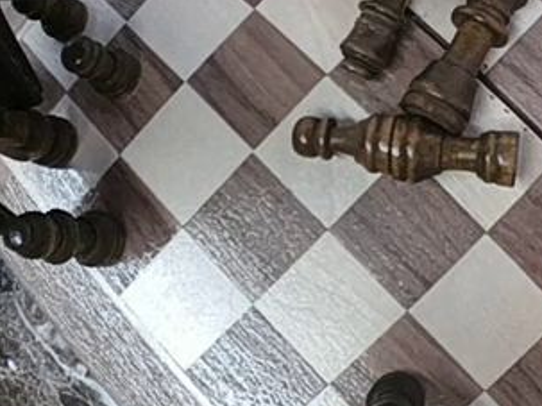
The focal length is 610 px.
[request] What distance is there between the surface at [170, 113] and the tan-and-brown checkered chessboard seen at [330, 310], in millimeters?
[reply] 74 mm
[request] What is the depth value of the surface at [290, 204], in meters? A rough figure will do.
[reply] 0.17 m
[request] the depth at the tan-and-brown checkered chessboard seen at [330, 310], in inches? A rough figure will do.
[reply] 6 in
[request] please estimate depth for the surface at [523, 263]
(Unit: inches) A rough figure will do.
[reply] 6 in
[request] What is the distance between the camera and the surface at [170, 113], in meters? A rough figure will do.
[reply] 0.18 m
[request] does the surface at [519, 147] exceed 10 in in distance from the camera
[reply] no
